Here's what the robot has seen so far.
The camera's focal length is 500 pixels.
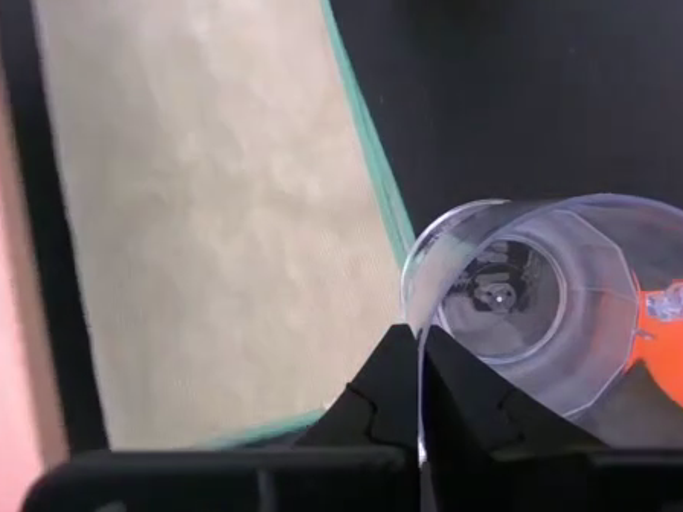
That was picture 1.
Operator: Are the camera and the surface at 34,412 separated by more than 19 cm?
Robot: no
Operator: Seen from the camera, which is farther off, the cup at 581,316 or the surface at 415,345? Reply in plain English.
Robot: The cup at 581,316, it's more distant.
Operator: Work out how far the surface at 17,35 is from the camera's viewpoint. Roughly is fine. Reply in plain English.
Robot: Roughly 36 cm from the viewpoint.
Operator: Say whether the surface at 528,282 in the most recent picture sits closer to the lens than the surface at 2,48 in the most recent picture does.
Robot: yes
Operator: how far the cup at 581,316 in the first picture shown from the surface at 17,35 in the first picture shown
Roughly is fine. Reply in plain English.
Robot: approx 41 cm
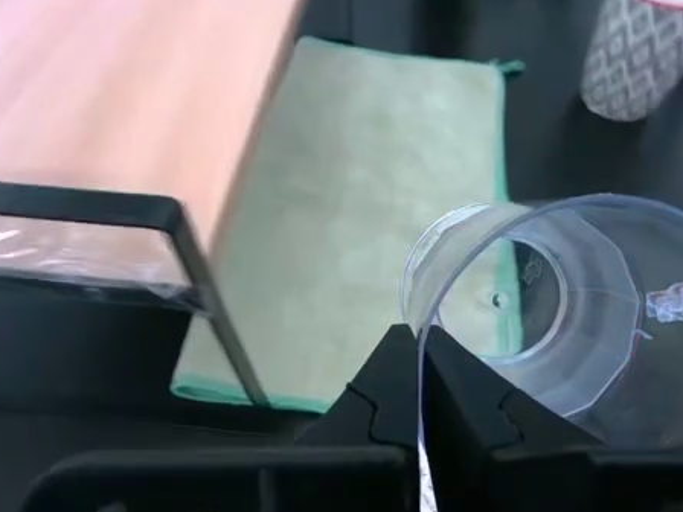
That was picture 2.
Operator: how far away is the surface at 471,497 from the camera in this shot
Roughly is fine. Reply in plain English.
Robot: The camera is 7 cm from the surface at 471,497.
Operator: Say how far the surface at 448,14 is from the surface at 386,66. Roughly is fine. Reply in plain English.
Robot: Looks like 12 cm.
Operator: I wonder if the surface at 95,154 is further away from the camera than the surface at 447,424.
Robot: yes
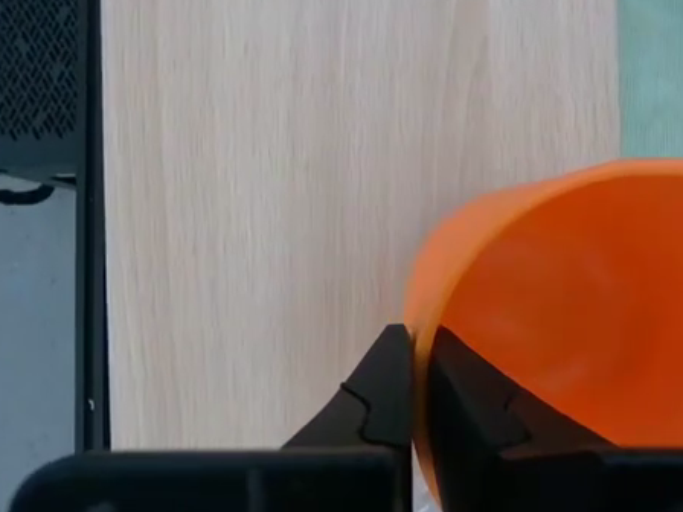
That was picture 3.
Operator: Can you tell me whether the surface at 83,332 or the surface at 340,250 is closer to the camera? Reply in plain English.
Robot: The surface at 340,250 is the nearer one.
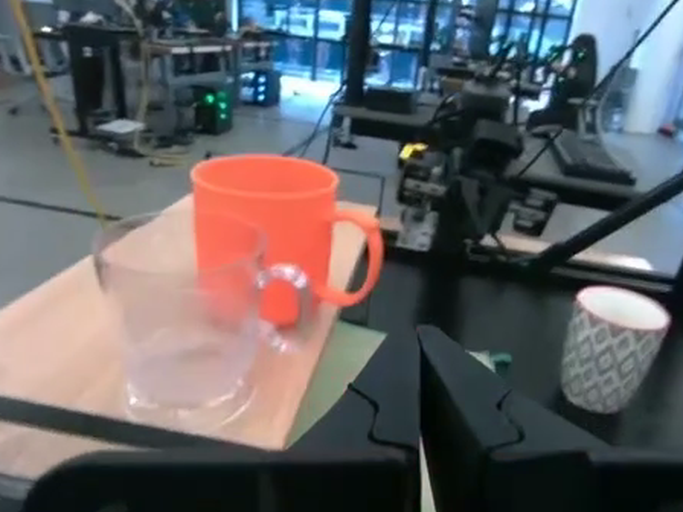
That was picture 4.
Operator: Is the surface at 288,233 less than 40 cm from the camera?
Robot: yes
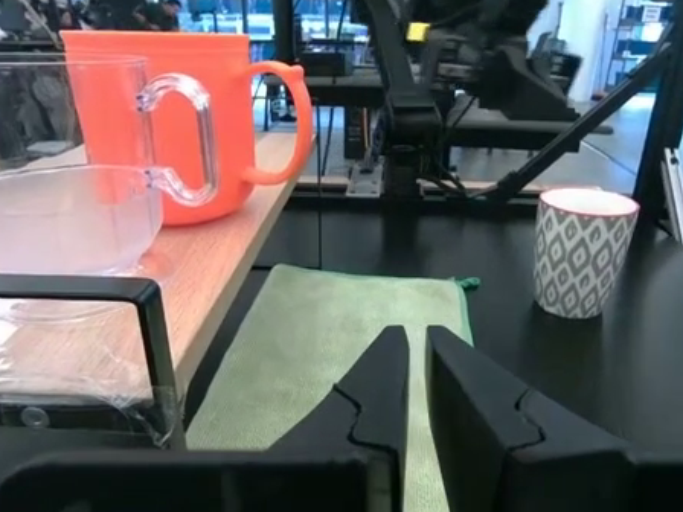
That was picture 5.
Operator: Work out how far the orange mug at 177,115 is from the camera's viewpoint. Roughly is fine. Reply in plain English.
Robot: Its depth is about 22 cm.
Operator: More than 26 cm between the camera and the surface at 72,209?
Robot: no
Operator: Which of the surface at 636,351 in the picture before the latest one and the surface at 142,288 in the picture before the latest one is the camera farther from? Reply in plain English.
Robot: The surface at 636,351 in the picture before the latest one is the farther one.
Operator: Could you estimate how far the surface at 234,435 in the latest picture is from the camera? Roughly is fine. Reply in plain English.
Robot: Roughly 31 cm.
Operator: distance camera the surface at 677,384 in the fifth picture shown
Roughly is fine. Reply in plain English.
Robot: Close to 36 cm.
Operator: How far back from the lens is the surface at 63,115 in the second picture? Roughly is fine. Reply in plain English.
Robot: I'd say 20 cm.
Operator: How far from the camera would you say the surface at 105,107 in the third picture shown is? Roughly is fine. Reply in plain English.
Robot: About 20 cm from the camera.
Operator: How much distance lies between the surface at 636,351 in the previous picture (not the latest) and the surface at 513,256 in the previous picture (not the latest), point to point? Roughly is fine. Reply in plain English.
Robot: About 36 cm.
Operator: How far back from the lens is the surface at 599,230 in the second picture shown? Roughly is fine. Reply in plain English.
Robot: That's 14 cm.
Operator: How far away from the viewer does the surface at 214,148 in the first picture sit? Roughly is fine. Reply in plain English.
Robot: About 32 cm.
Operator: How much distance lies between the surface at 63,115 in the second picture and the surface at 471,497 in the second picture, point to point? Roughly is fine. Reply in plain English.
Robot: About 21 cm apart.
